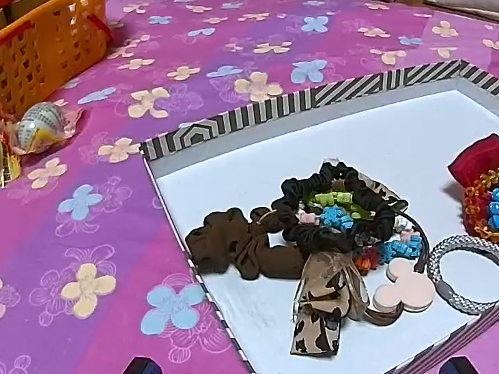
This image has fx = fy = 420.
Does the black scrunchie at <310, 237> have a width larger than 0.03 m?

Yep.

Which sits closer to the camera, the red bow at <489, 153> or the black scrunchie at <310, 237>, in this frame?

black scrunchie

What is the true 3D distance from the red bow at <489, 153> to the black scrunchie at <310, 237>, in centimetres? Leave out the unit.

14.7

